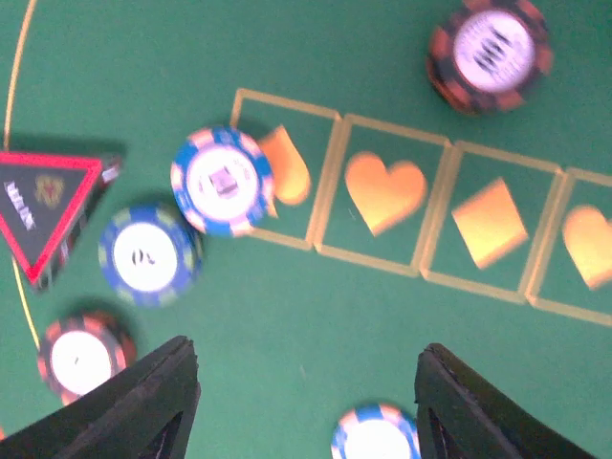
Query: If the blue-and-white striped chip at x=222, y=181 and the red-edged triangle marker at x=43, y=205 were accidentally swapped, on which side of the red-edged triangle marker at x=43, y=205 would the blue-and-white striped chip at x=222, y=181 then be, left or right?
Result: left
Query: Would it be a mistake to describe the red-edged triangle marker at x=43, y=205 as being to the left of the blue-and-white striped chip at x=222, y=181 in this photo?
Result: no
